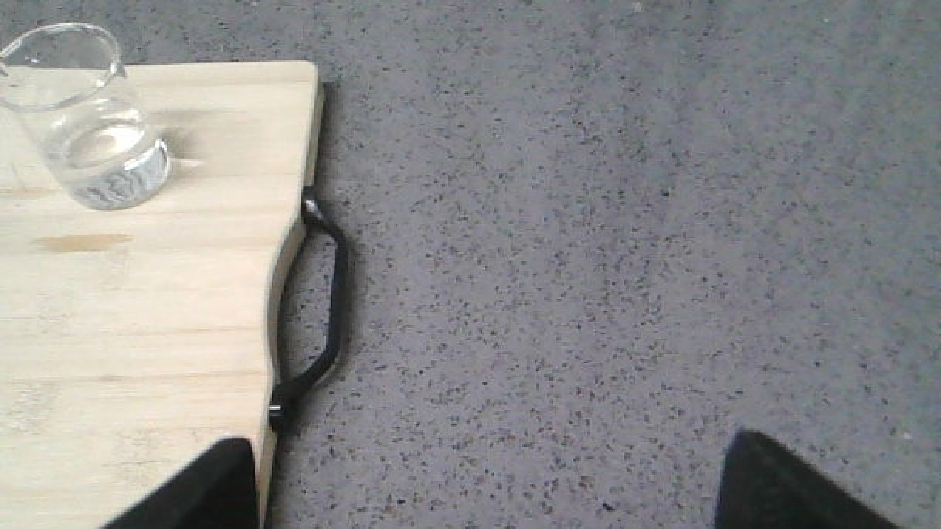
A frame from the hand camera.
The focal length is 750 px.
[request] The black handle located at (289, 390), left of the hand or right of it? Answer in a sentence.
[reply] In the photo, the black handle located at (289, 390) is found to the left of the gripper.
[request] In gripper-forward terms, how far away is the black handle located at (289, 390) from the tips? Answer in a sentence.
[reply] Moving straight along its axis, the tool tip reaches the level of the black handle located at (289, 390) after 15.0 cm.
